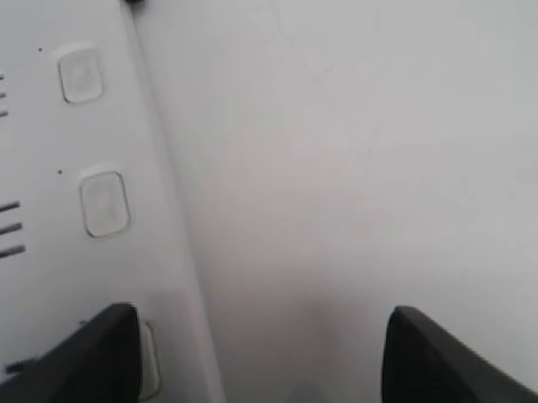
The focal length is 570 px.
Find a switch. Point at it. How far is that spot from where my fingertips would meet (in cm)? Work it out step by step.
Where the fingertips would meet: pixel (261, 376), depth ~ 12.0 cm
Switch: pixel (106, 208), depth ~ 14.7 cm
Forward = object depth - fingertip depth = 14.7 - 12.0 = 2.7 cm
Right of the fingertips ~ -4.0 cm
Down from the fingertips ~ -3.6 cm
Straight-line distance = sqrt(forward**2 + right**2 + down**2) = sqrt(2.7**2 + (-4.0)**2 + (-3.6)**2) = 6.0 cm
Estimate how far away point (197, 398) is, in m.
0.127
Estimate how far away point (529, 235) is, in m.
0.162
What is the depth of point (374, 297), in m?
0.159
